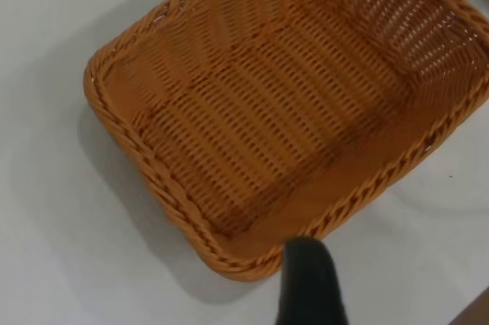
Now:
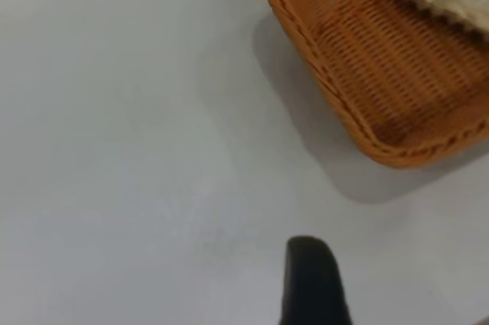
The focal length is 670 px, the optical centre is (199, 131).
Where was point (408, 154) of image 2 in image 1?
[258, 264]
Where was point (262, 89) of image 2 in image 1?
[93, 187]
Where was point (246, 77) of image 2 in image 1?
[73, 175]
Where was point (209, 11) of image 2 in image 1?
[23, 101]
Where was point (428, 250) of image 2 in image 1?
out of view
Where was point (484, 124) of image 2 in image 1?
[329, 217]
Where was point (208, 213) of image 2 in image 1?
out of view
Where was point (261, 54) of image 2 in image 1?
[88, 146]
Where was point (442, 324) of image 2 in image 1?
out of view
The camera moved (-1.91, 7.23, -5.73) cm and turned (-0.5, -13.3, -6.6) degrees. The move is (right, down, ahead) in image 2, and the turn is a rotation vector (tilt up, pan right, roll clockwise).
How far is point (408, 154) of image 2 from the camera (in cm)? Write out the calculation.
Match in image 1: (258, 264)
Lens distortion: small
Without the rotation = (258, 264) rotated by (0.5, 13.3, 6.6) degrees = (404, 279)
Shift in y = 279 - 154 = 125 px
Pixels from centre = 279 - 131 = 148 px
Depth = (focal length * move down - pixels from centre * move ahead) / shift = (670 * 7.23 - 148 * (-5.73)) / 125 = (4844.1 - (-848.04)) / 125 = 5692.14 / 125 = 45.5 cm
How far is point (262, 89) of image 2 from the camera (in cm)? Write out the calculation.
Match in image 1: (93, 187)
Lens distortion: small
Without the rotation = (93, 187) rotated by (0.5, 13.3, 6.6) degrees = (244, 177)
Shift in y = 177 - 89 = 88 px
Pixels from centre = 177 - 131 = 46 px
Depth = (focal length * move down - pixels from centre * move ahead) / shift = (670 * 7.23 - 46 * (-5.73)) / 88 = (4844.1 - (-263.58)) / 88 = 5107.68 / 88 = 58.0 cm
